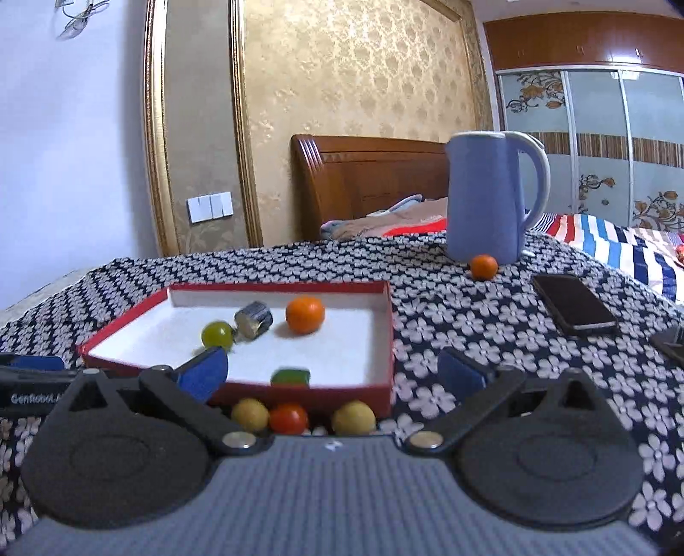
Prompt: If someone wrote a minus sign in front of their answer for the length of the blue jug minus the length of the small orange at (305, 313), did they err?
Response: yes

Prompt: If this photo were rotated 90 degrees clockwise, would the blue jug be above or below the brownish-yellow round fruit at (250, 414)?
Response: below

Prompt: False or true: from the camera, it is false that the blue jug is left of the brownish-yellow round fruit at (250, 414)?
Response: true

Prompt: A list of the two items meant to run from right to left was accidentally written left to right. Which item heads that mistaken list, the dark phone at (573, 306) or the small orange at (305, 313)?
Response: the small orange

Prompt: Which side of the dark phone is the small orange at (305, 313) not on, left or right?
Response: right

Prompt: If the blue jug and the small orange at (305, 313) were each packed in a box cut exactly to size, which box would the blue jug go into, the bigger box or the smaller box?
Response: the bigger box

